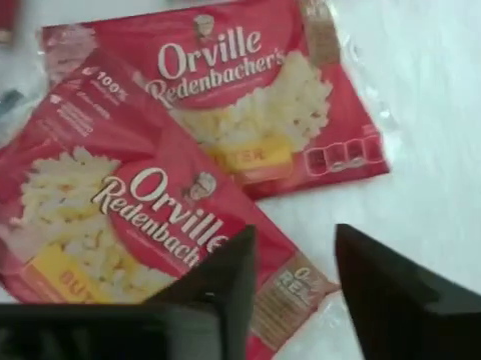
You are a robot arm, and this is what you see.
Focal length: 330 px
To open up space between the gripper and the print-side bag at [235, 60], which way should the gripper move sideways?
right
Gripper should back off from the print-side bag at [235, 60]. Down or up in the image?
down
